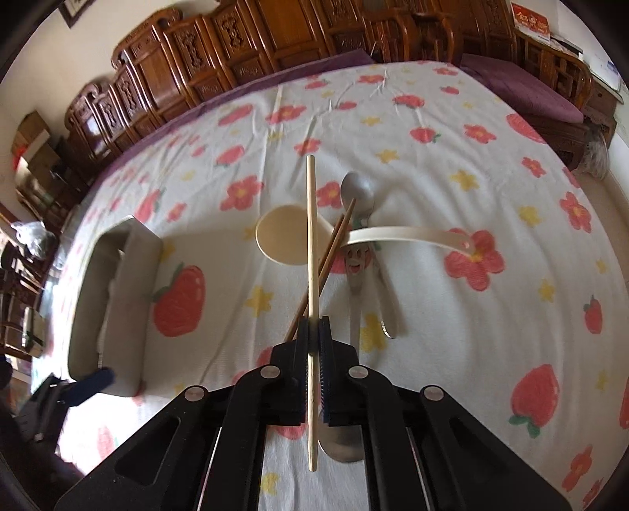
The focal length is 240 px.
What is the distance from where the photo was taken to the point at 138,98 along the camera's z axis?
2.753 ft

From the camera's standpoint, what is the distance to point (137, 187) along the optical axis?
396 mm

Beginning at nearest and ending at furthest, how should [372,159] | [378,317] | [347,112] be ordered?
[378,317]
[372,159]
[347,112]

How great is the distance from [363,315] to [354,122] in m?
0.25

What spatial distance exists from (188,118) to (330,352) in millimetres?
1171

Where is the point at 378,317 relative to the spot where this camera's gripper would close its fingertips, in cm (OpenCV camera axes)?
(4.4, 0.0, 3.1)

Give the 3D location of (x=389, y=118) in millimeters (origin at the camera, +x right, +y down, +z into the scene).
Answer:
(99, -191, 263)

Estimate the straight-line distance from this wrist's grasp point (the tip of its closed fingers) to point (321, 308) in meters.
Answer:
0.05

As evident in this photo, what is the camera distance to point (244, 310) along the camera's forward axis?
0.628ft

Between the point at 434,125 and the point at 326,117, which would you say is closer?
the point at 434,125

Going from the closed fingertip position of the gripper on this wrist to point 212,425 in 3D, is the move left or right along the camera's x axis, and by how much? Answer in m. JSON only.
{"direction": "left", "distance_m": 0.035}

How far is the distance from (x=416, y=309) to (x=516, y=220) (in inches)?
5.18

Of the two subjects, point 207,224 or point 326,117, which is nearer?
point 207,224

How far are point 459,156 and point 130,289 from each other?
0.38 m

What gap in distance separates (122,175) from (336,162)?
2.076 feet

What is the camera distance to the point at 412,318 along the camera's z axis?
153 mm

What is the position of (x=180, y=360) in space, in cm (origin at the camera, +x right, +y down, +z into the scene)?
(-12.1, 8.7, 18.5)

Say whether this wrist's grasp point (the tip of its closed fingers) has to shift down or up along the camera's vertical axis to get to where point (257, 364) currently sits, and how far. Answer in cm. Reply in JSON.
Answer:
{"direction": "down", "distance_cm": 3.7}

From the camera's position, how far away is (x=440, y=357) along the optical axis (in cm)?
13.5

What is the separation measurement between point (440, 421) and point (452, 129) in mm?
306

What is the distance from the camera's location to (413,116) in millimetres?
255

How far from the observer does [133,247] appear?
0.698 ft

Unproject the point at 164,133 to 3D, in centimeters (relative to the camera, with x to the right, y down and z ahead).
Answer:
(-70.0, -62.3, 86.2)

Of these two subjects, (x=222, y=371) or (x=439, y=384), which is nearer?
(x=439, y=384)

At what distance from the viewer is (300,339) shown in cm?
10.0

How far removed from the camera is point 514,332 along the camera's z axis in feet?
0.40

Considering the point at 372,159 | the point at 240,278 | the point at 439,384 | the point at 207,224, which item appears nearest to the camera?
the point at 439,384
